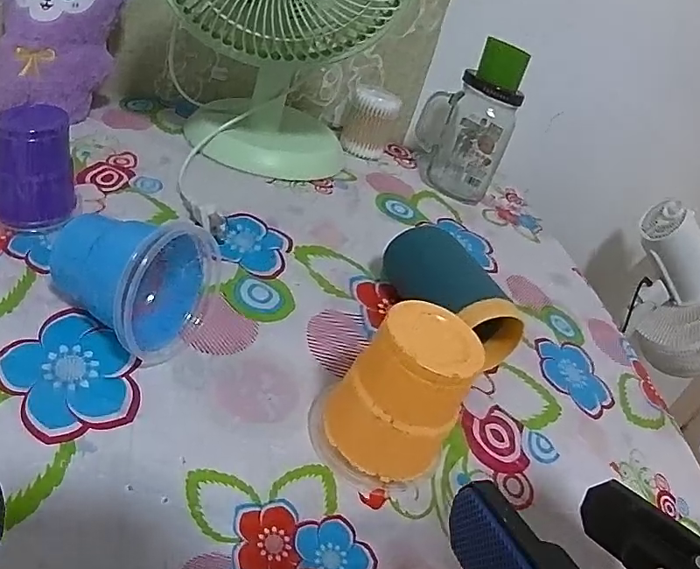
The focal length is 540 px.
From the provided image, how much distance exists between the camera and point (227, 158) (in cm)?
50.1

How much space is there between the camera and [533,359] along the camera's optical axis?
0.414 metres

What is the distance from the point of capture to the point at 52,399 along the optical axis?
0.239 meters

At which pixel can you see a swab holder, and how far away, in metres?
[369, 123], 0.604 metres

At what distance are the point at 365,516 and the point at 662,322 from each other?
2.431ft

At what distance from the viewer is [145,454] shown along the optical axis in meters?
0.237

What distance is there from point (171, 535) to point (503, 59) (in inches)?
21.19

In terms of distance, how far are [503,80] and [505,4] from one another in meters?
0.169

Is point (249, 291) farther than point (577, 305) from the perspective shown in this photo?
No

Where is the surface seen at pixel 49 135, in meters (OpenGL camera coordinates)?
(-0.194, 0.104, -0.308)

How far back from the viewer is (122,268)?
0.246 metres

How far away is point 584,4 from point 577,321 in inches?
18.32

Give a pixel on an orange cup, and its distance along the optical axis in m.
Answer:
(397,389), 0.247 m

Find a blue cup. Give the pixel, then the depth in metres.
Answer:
(134, 275), 0.250 metres

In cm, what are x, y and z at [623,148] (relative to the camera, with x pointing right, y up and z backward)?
(46.9, 22.7, -80.2)

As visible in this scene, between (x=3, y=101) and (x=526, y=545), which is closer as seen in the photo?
(x=526, y=545)

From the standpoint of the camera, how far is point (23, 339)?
10.27 inches

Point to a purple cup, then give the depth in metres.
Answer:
(31, 165), 0.308 metres

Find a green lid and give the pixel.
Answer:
(503, 64)

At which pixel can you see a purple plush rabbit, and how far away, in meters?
(55, 17), 0.425 meters

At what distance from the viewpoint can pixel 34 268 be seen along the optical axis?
0.309 metres

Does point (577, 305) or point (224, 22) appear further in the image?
point (577, 305)

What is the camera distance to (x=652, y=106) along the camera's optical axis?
76.5 cm
